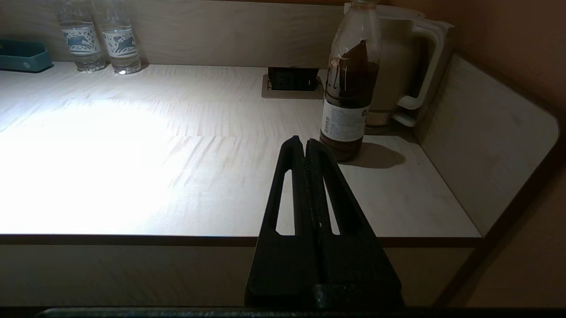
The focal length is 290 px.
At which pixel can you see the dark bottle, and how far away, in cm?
(349, 88), 35.9 cm

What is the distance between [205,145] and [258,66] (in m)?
0.348

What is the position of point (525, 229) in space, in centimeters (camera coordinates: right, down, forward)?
(25.7, 7.3, 30.2)

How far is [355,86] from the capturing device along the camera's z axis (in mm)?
357

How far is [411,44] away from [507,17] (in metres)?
0.114

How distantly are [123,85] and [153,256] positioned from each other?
429mm

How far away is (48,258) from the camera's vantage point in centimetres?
33.6

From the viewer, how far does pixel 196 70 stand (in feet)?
2.283

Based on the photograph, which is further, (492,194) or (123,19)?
(123,19)

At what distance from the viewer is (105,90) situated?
590mm

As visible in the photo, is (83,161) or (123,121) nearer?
(83,161)

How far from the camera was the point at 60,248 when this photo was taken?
327mm

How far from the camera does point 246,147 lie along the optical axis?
45.2 cm

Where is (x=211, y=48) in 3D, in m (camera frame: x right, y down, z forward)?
(-0.177, -0.272, 0.691)

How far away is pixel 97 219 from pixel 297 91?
434 mm

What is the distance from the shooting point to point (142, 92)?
585 mm

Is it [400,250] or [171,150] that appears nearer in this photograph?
[400,250]

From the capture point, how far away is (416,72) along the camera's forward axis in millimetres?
440
